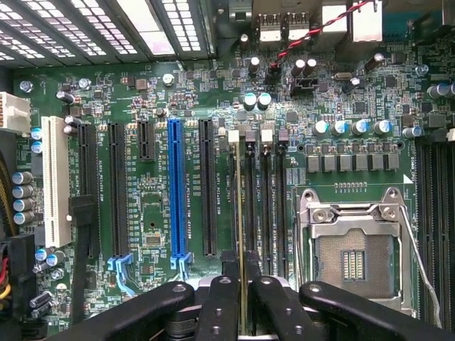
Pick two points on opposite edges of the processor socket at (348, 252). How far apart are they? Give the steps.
Real size ≈ 7.4 cm
Opposite edges: (300, 253), (411, 251)
Size in pixels = √((411 - 300)² + (253 - 251)²) = 111 px
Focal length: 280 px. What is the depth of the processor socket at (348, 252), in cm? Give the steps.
Distance = focal length × real size / size in pixels = 280 × 7.4 / 111 = 18.7 cm
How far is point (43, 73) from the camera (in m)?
0.195
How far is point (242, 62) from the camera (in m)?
0.191
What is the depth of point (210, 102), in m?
0.192
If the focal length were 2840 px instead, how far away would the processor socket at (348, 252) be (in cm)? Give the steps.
Distance = focal length × real size / size in pixels = 2840 × 7.4 / 111 = 189.3 cm
